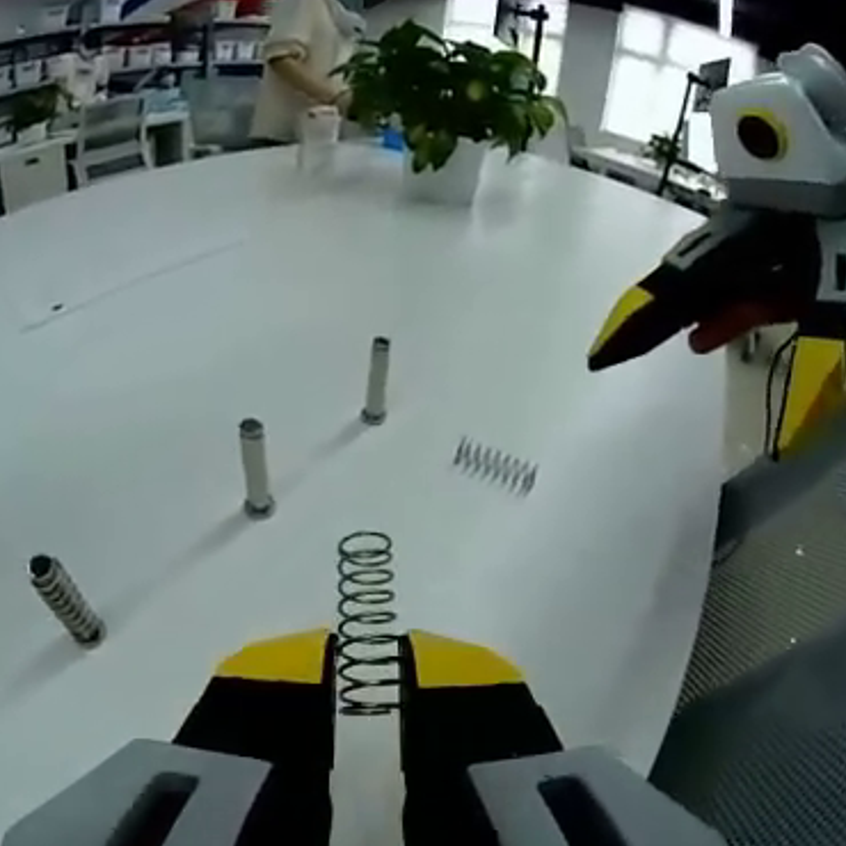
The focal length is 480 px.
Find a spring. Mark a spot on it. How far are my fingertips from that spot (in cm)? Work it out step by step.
Where the fingertips would meet: at (391, 639), depth ≈ 11.6 cm
Spring: at (483, 460), depth ≈ 30.0 cm
Forward = object depth - fingertip depth = 30.0 - 11.6 = 18.4 cm
Right of the fingertips ≈ 6.3 cm
Down from the fingertips ≈ -2.8 cm
Distance = √(forward² + right² + down²) = √(18.4² + 6.3² + (-2.8)²) = 19.6 cm
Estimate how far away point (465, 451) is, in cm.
30.3
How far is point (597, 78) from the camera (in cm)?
412.7
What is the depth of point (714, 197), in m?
2.323
